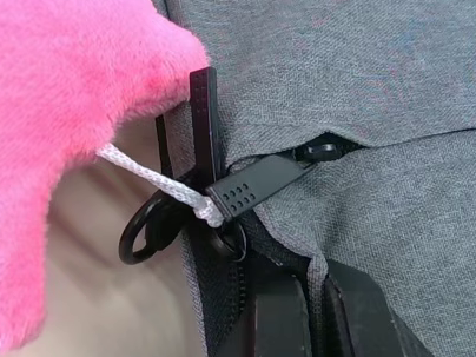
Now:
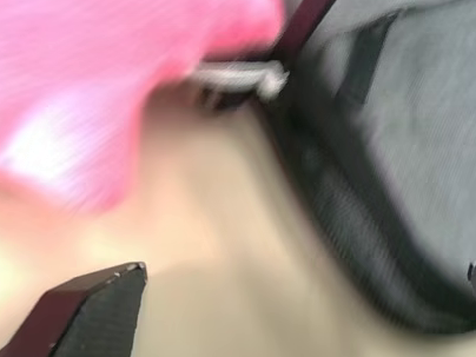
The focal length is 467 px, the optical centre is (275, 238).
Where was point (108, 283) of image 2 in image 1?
on the gripper
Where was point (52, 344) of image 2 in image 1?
on the gripper
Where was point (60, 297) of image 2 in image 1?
on the gripper
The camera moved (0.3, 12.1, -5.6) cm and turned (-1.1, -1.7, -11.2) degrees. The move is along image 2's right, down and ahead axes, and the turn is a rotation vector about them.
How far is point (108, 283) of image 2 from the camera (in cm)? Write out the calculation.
Match in image 1: it moves with the camera, so can't triangulate
Depth by eye ≈ 8.1 cm
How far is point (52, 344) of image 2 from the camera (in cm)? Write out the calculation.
Match in image 1: it moves with the camera, so can't triangulate
Depth by eye ≈ 6.3 cm
